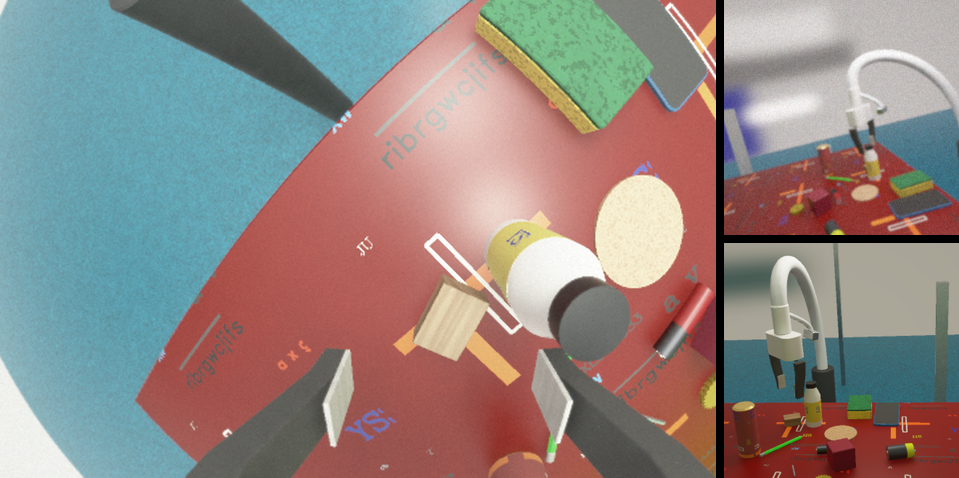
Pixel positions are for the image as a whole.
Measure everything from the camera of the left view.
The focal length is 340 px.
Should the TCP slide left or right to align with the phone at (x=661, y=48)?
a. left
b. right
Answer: b
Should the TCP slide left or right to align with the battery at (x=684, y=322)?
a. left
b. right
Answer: b
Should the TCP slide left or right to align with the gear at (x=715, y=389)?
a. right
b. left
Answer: a
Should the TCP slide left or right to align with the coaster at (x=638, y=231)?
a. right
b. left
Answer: a
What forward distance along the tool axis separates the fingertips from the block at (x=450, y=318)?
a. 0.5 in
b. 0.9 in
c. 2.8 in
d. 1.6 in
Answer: c
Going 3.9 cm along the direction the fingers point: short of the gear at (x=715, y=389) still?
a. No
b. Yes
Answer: b
